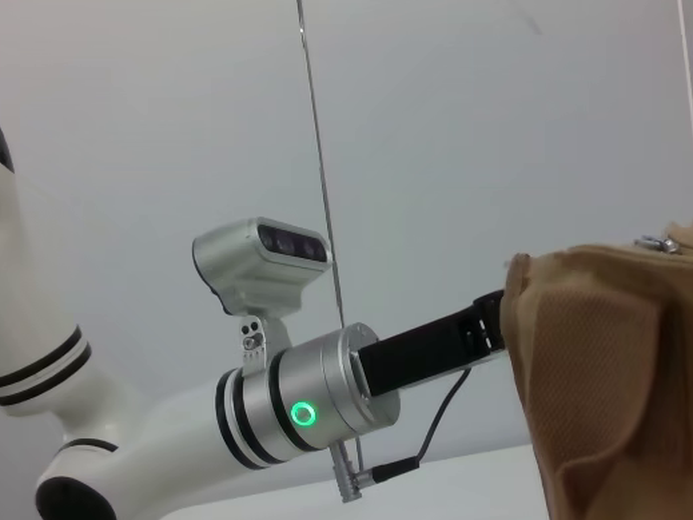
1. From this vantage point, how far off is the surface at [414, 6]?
0.830 m
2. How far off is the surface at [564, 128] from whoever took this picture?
0.868 m
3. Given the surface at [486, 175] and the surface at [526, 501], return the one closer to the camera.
the surface at [526, 501]
